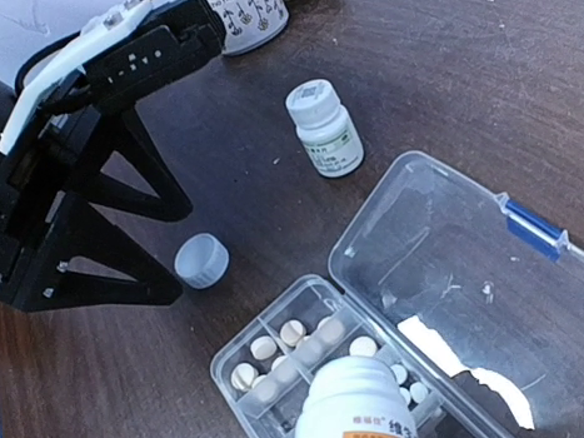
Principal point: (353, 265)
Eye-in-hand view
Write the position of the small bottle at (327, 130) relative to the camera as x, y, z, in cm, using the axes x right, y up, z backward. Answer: [-1.3, 6.8, -20.9]
